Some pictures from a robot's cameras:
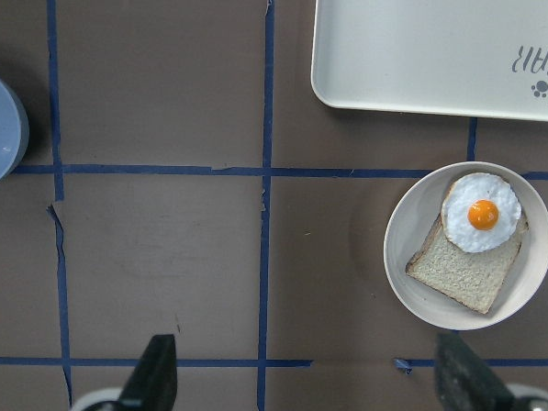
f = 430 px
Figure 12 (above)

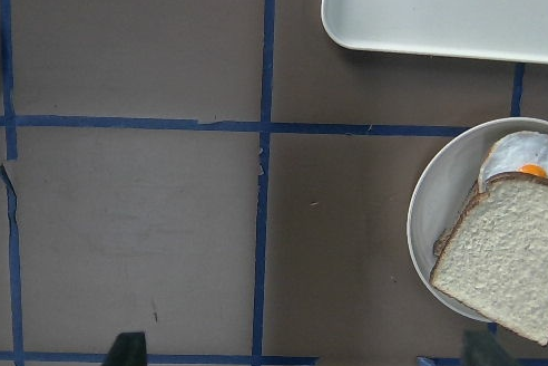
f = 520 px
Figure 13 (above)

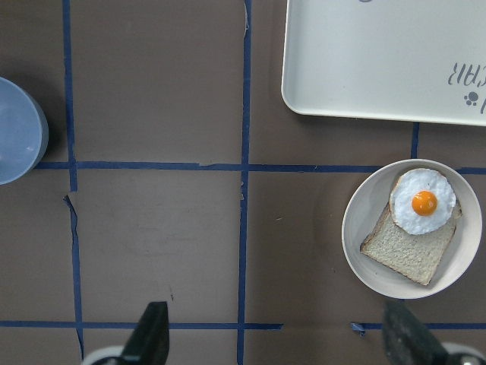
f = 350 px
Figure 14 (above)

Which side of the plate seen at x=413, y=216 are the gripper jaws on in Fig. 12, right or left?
left
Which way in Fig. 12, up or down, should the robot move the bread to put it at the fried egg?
up
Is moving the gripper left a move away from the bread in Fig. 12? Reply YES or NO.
YES.
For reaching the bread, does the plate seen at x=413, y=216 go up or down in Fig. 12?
down
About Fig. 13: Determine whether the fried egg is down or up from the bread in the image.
up
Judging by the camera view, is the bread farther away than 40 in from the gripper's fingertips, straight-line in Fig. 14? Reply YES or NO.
NO.
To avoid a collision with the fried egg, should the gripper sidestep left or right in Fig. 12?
left
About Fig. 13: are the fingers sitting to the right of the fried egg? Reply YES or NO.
NO.
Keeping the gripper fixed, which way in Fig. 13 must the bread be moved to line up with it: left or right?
left
